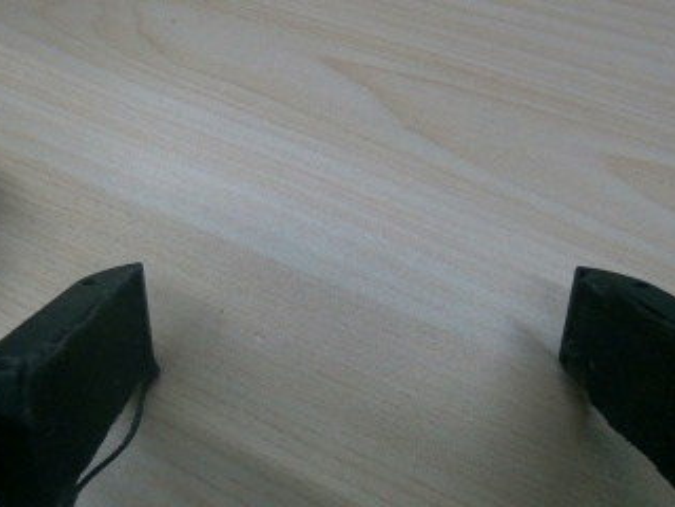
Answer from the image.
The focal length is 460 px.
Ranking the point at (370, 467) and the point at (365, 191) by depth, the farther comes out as the point at (365, 191).
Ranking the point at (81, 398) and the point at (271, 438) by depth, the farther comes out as the point at (271, 438).
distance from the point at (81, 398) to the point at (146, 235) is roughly 0.058 m
